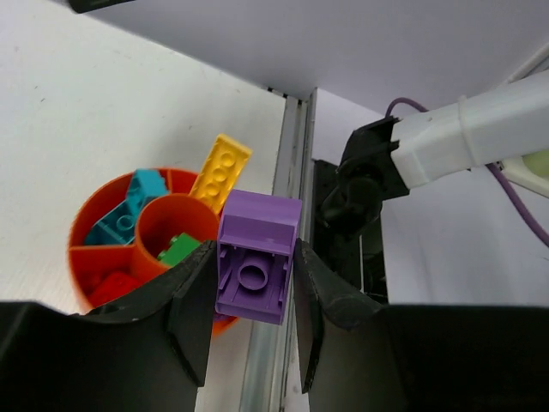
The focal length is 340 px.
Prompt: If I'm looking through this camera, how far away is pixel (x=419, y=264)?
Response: About 48.4 centimetres.

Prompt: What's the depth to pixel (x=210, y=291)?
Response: About 12.3 centimetres.

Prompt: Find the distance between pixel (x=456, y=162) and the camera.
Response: About 31.3 centimetres.

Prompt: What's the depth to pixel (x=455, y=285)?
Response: About 49.0 centimetres.

